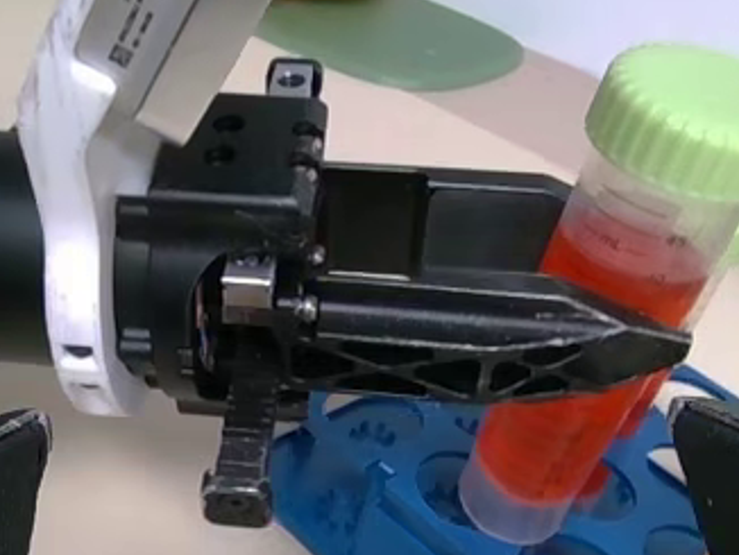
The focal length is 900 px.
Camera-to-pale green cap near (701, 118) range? Around 153 millimeters
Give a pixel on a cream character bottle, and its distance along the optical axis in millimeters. I can't see the cream character bottle here.
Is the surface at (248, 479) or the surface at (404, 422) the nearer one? The surface at (248, 479)
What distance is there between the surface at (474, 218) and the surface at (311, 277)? Around 53 millimeters
